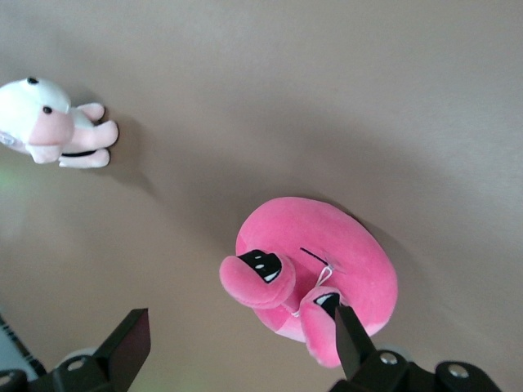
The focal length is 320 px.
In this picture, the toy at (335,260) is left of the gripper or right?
Right

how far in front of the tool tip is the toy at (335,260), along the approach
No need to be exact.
Around 0.13 m

